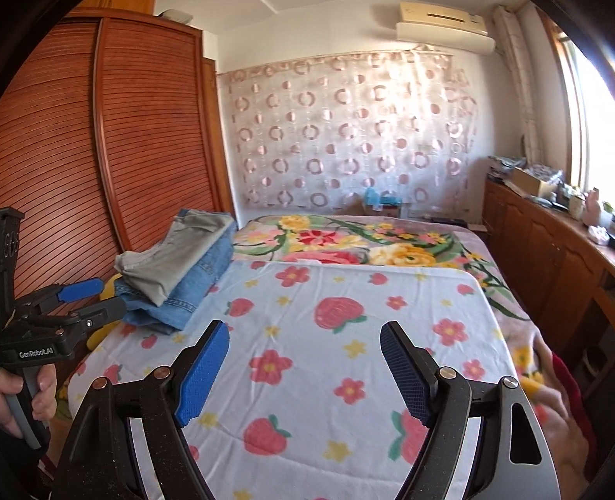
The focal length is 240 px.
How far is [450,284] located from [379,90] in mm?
1813

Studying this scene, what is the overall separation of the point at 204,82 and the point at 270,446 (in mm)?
1558

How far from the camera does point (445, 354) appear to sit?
306 mm

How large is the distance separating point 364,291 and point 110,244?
33.93 inches

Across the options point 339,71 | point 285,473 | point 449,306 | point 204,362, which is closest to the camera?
point 204,362

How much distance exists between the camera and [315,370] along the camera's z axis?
1.039 ft

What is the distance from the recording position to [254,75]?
179.1cm

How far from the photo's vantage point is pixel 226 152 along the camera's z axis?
2206mm

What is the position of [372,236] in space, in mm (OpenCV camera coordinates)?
(343, -75, 1301)

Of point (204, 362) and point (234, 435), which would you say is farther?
point (234, 435)

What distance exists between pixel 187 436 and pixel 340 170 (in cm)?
207.4

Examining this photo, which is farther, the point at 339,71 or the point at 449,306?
the point at 339,71

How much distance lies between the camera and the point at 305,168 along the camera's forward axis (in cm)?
210.2

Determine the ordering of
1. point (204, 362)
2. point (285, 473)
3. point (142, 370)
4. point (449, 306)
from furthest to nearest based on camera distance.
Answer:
1. point (449, 306)
2. point (142, 370)
3. point (285, 473)
4. point (204, 362)

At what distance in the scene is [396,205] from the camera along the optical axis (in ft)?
6.161

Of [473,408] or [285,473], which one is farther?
[285,473]

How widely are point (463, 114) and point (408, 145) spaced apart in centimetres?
58.1

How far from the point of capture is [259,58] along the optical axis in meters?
1.716

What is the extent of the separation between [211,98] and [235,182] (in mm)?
1109

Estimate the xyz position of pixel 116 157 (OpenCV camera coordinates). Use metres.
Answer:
(-0.714, -0.366, 0.693)

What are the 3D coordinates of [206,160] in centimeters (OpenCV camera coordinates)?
(-55.6, -50.1, 124.7)

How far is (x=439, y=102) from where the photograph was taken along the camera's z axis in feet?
4.999

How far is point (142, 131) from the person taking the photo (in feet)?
2.612
